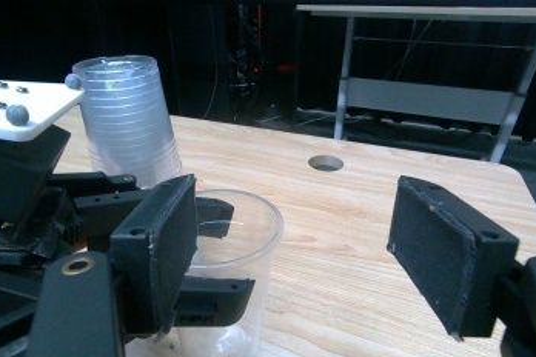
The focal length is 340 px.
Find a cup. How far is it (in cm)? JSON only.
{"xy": [128, 131], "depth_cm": 20.5}
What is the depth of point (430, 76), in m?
1.79
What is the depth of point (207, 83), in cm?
171.0
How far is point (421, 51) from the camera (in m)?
1.74
